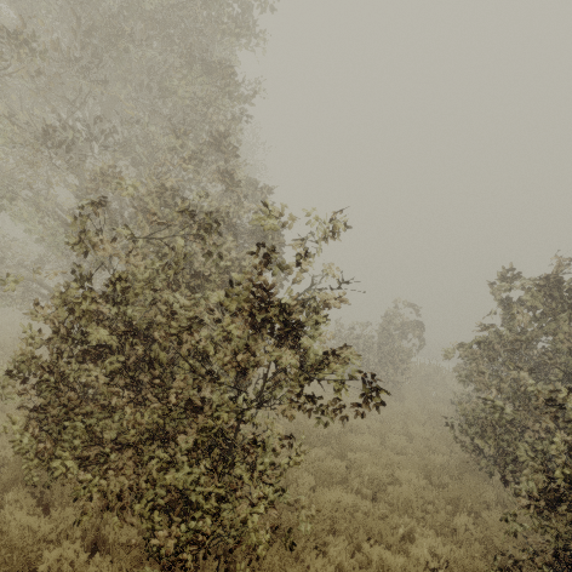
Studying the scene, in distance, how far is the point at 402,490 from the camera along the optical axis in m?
7.39

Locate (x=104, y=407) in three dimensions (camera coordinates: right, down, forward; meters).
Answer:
(-2.04, 1.38, 4.10)

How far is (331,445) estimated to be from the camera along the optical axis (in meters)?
9.51

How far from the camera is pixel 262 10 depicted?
9.52 m

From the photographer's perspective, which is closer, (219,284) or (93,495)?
(93,495)

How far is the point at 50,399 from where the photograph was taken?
3911 millimetres

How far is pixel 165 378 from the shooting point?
397 centimetres

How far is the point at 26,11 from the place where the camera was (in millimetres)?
9963

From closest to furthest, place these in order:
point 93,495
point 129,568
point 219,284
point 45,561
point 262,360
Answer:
point 262,360
point 93,495
point 45,561
point 129,568
point 219,284

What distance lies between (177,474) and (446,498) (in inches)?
257

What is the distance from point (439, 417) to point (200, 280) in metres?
12.0

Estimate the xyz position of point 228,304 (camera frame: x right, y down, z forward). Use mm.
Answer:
(-511, 185, 3350)

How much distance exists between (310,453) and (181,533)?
583 centimetres

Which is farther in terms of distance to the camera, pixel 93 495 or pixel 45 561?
pixel 45 561

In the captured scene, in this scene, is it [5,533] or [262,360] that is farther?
[5,533]

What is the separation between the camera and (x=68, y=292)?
3.93 m

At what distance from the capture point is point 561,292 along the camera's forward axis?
22.7ft

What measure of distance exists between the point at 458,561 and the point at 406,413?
8.26m

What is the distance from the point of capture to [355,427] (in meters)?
11.1

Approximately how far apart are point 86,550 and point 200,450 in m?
2.20

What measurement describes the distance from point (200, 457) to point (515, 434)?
591 centimetres

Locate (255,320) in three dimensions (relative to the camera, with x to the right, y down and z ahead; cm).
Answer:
(-29, 34, 350)

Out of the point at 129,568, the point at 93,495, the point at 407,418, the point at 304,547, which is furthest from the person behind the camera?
the point at 407,418
